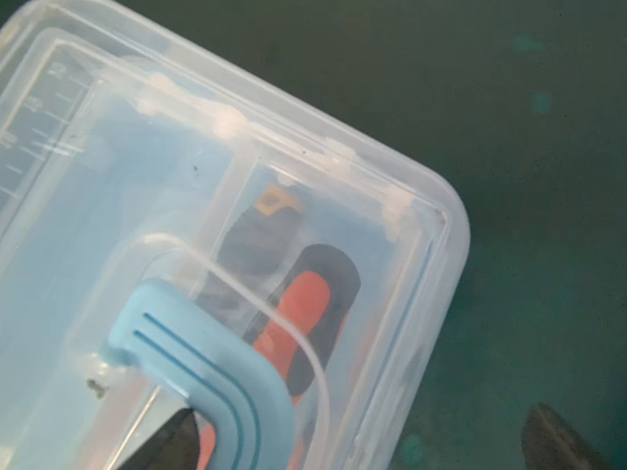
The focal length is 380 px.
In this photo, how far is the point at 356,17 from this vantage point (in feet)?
0.850

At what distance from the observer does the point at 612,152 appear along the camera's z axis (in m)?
0.248

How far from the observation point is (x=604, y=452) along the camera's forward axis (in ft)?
0.715

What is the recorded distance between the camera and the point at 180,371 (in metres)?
0.104

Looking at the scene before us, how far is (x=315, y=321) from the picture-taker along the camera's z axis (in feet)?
0.735

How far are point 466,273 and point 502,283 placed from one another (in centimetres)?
2.4

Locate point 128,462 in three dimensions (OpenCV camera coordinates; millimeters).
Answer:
(-38, 44, 85)

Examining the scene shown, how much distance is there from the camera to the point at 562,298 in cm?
23.2

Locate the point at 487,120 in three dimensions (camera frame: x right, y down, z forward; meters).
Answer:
(0.121, -0.073, 0.249)

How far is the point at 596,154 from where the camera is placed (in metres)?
0.247

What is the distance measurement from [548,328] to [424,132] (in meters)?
0.141

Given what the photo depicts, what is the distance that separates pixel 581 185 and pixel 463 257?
0.101 m

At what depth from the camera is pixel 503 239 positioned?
0.237 metres

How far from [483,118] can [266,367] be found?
222 mm

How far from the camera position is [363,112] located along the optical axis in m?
0.248

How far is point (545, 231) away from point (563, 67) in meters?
0.117

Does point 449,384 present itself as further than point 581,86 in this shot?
No

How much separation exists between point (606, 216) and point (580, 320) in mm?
70

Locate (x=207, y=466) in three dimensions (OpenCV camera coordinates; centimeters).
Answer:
(-2.6, 5.4, 10.1)
